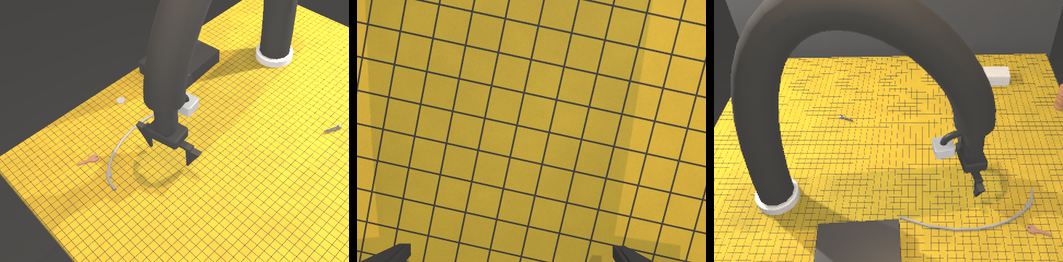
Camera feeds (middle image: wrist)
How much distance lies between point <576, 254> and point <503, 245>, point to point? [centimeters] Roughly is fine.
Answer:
3 centimeters
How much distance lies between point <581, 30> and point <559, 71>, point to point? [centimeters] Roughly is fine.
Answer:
2 centimeters
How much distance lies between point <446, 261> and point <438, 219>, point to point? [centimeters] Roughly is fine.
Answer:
2 centimeters
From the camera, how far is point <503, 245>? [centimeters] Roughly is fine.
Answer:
10 centimeters
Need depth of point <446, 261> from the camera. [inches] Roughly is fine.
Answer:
4 inches
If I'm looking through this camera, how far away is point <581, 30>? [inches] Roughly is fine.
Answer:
4 inches
